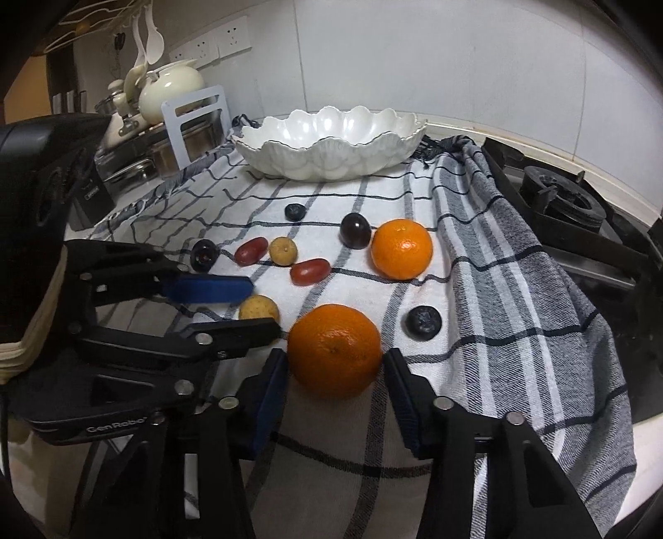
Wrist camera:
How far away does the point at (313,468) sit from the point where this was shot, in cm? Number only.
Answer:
10
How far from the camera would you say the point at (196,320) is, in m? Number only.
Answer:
0.16
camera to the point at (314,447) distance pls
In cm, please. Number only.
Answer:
11
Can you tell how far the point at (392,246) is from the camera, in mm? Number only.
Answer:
164
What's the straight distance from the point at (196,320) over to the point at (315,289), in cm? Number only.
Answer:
9
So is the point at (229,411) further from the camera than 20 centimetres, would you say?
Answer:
no
